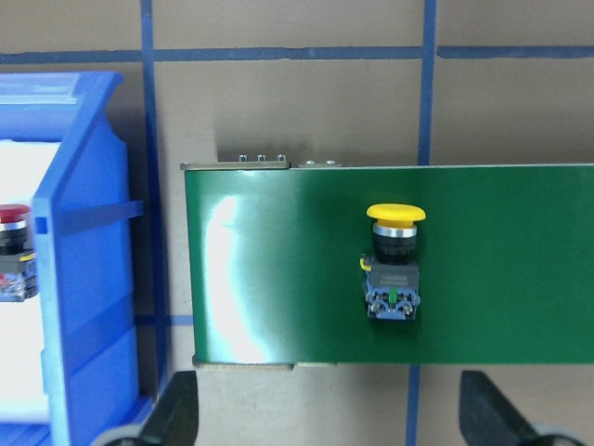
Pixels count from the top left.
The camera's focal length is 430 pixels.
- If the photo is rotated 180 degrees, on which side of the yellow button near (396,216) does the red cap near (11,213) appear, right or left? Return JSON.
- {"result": "right"}
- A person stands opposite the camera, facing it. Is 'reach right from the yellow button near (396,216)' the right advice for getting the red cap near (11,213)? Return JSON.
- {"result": "yes"}
